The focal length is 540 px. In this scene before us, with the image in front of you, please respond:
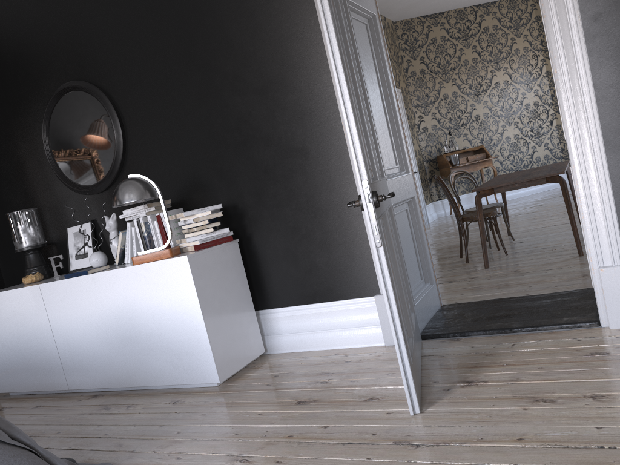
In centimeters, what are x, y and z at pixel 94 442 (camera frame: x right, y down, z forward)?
(-121, 112, 302)

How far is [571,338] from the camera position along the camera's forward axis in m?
2.90

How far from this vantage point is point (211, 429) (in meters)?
2.82

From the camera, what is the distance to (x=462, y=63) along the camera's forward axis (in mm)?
10605

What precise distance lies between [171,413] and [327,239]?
4.80 ft

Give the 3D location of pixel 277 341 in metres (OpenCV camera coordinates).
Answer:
(-0.24, 0.72, 3.90)

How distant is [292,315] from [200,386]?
79 centimetres

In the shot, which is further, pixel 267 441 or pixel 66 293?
pixel 66 293

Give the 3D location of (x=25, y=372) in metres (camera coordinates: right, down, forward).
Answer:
(-2.28, 1.04, 4.31)

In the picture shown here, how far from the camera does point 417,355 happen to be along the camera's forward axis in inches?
114

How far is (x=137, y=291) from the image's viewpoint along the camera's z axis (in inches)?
141

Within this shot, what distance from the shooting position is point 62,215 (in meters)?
4.74

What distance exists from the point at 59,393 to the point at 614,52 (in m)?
4.41

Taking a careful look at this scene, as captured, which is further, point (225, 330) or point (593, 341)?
point (225, 330)

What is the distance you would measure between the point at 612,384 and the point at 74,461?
8.57 ft

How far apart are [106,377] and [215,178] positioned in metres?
1.64

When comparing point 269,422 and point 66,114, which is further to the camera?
point 66,114

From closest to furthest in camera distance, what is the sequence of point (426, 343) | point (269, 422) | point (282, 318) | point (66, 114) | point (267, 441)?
point (267, 441) < point (269, 422) < point (426, 343) < point (282, 318) < point (66, 114)

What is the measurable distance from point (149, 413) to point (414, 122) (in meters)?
8.53

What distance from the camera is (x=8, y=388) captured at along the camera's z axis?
4463 millimetres

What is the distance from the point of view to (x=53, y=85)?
4.48 m

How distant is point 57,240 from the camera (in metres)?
4.82

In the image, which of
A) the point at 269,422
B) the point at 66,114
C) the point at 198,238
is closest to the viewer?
the point at 269,422
